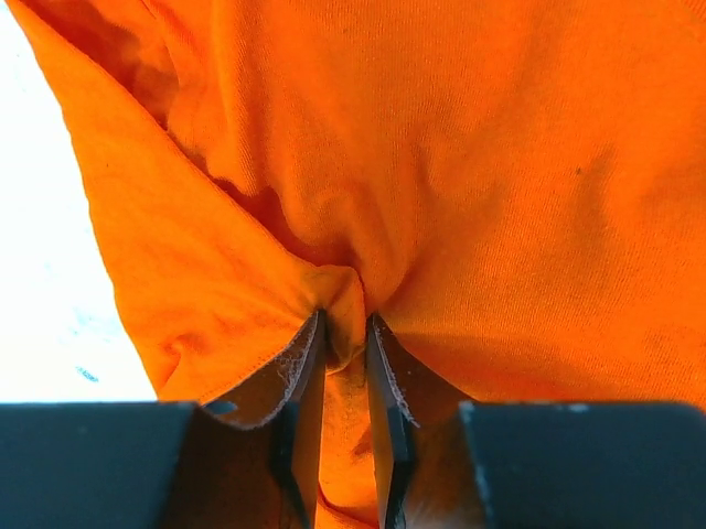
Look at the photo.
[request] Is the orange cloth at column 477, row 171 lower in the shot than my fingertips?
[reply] No.
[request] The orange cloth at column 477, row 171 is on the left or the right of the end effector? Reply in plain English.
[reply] Right, I think.
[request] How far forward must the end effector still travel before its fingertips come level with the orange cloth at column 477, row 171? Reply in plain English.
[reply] 0.5 inches or so.
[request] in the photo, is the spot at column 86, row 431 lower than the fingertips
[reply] Yes.
